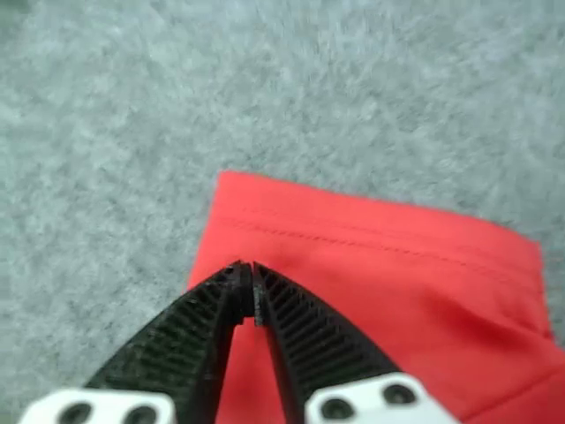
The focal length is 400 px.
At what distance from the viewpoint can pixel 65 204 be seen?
182 mm

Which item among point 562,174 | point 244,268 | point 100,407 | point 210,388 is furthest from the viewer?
point 562,174

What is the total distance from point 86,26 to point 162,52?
4.1 cm

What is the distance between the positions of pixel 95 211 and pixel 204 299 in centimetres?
9.4

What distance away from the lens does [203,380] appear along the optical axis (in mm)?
88

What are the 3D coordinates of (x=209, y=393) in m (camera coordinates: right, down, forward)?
(-0.016, 0.043, 0.093)

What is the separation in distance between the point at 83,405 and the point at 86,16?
0.181 m

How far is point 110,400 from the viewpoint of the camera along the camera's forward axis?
74mm

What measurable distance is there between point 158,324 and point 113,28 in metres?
0.152

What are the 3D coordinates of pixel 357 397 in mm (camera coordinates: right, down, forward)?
(15, 36, 76)

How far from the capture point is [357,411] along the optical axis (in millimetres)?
74

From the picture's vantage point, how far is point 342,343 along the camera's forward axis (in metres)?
0.095

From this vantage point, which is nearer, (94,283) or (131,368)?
(131,368)

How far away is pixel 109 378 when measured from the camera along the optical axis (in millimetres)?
83

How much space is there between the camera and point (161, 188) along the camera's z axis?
7.04 inches

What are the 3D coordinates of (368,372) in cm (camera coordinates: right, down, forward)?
(1.9, 3.5, 8.5)

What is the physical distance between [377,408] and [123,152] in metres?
0.153

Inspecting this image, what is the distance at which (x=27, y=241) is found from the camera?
0.596 feet

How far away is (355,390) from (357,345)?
0.66 inches

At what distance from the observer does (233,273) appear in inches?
5.00

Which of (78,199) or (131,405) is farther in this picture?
(78,199)

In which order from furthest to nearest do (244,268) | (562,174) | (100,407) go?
(562,174), (244,268), (100,407)

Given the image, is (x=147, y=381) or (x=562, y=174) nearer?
(x=147, y=381)
